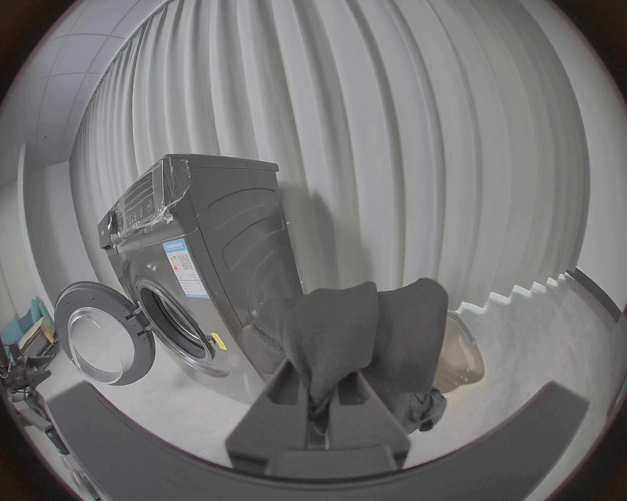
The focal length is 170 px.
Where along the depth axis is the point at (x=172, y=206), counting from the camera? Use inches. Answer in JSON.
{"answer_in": 7.7}
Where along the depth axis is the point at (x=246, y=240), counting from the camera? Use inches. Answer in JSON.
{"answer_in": 14.2}
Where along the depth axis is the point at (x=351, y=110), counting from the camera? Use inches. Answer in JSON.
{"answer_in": 22.2}
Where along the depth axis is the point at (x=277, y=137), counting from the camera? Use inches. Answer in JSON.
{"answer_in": 23.7}
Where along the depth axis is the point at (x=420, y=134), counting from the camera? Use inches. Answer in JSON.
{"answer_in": 20.0}
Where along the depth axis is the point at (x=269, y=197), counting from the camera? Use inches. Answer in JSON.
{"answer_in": 19.0}
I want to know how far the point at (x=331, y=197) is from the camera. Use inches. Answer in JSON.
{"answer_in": 25.7}
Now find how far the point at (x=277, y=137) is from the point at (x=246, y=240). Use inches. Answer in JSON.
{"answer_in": 19.6}
